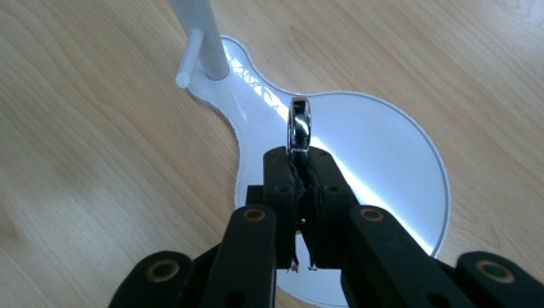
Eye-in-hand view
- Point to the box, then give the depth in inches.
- Not found.
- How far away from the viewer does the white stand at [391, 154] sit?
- 8.9 inches.
